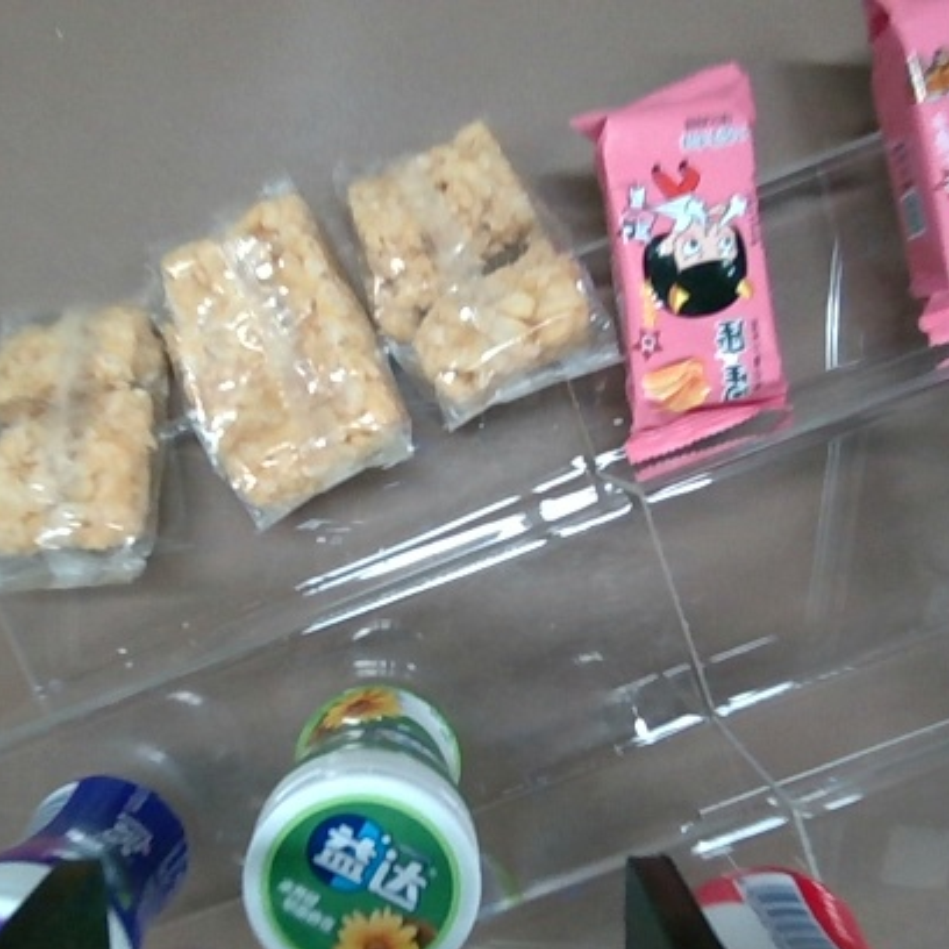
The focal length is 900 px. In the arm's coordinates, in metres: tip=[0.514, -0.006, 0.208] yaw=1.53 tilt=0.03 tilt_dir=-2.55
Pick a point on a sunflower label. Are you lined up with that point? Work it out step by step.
Sunflower label: pixel (364, 866)
Going straight down, the gripper lands at: (394, 766)
Gap right in the image: about -0.007 m
Gap up in the image: about -0.021 m
Image right, in the arm's axes = (cos(yaw), sin(yaw)) = (cos(1.53), sin(1.53)) = (0.041, 0.999)
Image up, in the arm's axes = (-sin(yaw), cos(yaw)) = (-0.999, 0.041)
Move = gap right * image right + gap up * image up = -0.007 * (0.041, 0.999) + (-0.021) * (-0.999, 0.041) = (0.021, -0.008) m
Target = tip + move = (0.514, -0.006) + (0.021, -0.008) = (0.535, -0.014) m
Length of the move = sqrt(0.021^2 + (-0.008)^2) = 0.022 m
Lined up (within 0.02 m)? 0.022 >= 0.02, so no
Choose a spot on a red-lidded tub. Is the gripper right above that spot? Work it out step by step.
Red-lidded tub: pixel (794, 931)
Going straight down, the gripper lands at: (394, 766)
Gap right in the image: about 0.088 m
Gap up in the image: about -0.034 m
Image right, in the arm's axes = (cos(yaw), sin(yaw)) = (cos(1.53), sin(1.53)) = (0.041, 0.999)
Image up, in the arm's axes = (-sin(yaw), cos(yaw)) = (-0.999, 0.041)
Move = gap right * image right + gap up * image up = 0.088 * (0.041, 0.999) + (-0.034) * (-0.999, 0.041) = (0.038, 0.087) m
Target = tip + move = (0.514, -0.006) + (0.038, 0.087) = (0.552, 0.081) m
Length of the move = sqrt(0.038^2 + 0.087^2) = 0.095 m
Lined up (within 0.02 m)? 0.095 >= 0.02, so no
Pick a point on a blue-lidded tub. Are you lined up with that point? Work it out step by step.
Blue-lidded tub: pixel (105, 829)
Going straight down, the gripper lands at: (394, 766)
Gap right in the image: about -0.087 m
Gap up in the image: about -0.033 m
Image right, in the arm's axes = (cos(yaw), sin(yaw)) = (cos(1.53), sin(1.53)) = (0.041, 0.999)
Image up, in the arm's axes = (-sin(yaw), cos(yaw)) = (-0.999, 0.041)
Move = gap right * image right + gap up * image up = -0.087 * (0.041, 0.999) + (-0.033) * (-0.999, 0.041) = (0.029, -0.088) m
Target = tip + move = (0.514, -0.006) + (0.029, -0.088) = (0.543, -0.094) m
Length of the move = sqrt(0.029^2 + (-0.088)^2) = 0.093 m
Lined up (within 0.02 m)? 0.093 >= 0.02, so no
